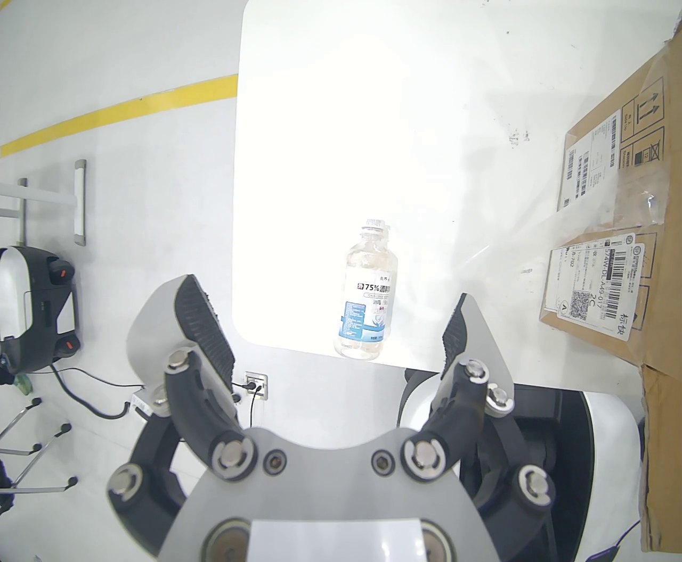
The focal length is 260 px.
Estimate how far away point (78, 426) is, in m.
1.504
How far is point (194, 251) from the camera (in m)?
1.165
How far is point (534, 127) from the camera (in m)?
0.299
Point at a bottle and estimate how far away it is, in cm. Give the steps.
Location: (370, 262)
Edge pixels: (358, 359), (378, 220)
Span in the image = sqrt((378 - 358)^2 + (359 - 220)^2) = 140 px
Physical span ≈ 17.8 cm
Distance from the camera = focal length * physical span / span in the image = 260 * 17.8 / 140 = 33.1 cm
